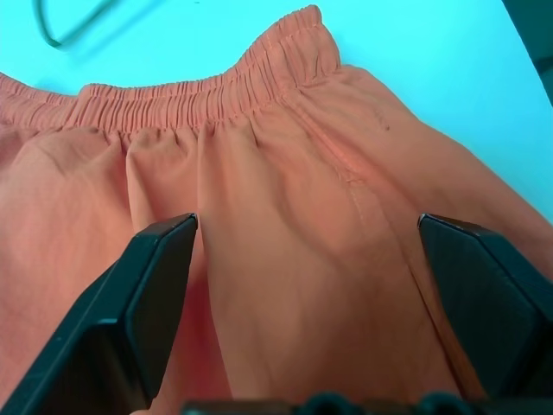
Prompt: Using depth, how far is the point at (524, 103) from the point at (109, 184), in cm?
Response: 14.3

Prompt: please estimate depth for the point at (355, 80)
Measure in cm.
Response: 12.3

Prompt: Could you estimate how much farther the point at (109, 184) is from the camera than the point at (445, 203), in cm?
Response: 2.2

Prompt: Give the depth of the point at (340, 341) relative to the camera. Measure in cm.
Response: 8.5

Prompt: Does the point at (494, 210) or the point at (351, 102) sit farther from the camera?
Response: point at (351, 102)

